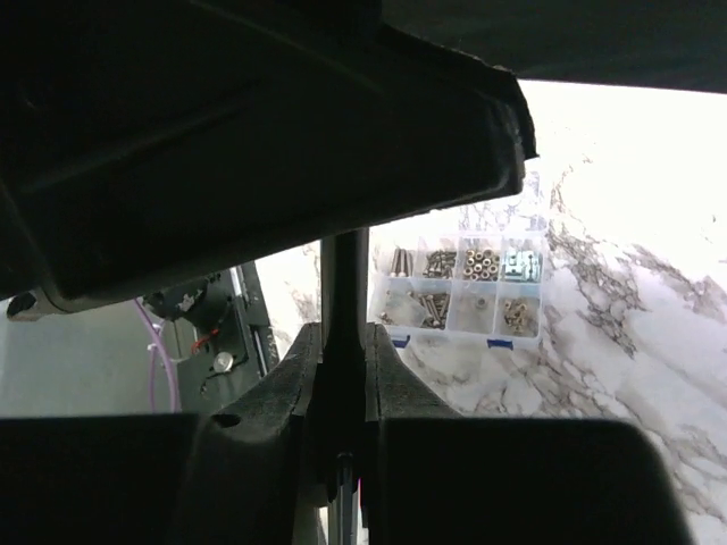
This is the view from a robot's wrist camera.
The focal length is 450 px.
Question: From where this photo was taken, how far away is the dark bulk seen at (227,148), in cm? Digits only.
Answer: 7.3

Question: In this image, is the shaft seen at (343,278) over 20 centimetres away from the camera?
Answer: No

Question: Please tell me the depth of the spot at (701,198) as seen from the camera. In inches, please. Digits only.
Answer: 20.3

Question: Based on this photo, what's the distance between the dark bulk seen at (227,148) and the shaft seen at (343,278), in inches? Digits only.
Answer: 1.5

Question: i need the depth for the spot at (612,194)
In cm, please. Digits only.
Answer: 55.5

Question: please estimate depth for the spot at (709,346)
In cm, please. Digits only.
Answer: 44.3

